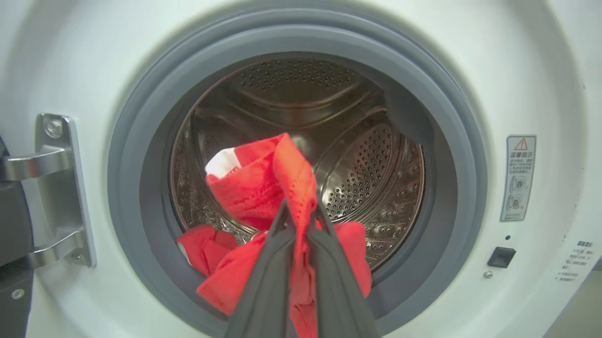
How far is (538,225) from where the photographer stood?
0.195 metres

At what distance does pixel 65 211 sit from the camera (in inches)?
7.21

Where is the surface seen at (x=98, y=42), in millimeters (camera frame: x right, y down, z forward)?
(-138, -96, 146)

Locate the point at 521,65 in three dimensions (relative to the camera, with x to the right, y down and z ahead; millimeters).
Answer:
(150, -81, 147)

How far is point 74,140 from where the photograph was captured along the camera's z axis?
0.170 m

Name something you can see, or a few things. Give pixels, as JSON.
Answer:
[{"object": "perforated steel drum", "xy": [367, 164]}, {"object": "grey rubber ring", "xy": [127, 178]}]

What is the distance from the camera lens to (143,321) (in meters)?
0.242

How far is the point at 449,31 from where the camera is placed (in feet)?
0.470

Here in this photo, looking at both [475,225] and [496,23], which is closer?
[496,23]

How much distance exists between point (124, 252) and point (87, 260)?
0.134 ft

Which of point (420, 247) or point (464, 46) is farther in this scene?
point (420, 247)

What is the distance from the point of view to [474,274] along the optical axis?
0.218 m

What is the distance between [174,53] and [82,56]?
0.067 m

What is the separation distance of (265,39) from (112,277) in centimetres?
26.2

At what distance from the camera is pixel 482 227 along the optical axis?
0.656ft

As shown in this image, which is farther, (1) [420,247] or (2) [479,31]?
(1) [420,247]

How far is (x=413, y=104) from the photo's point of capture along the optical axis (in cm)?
18.9

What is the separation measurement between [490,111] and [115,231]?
323 mm
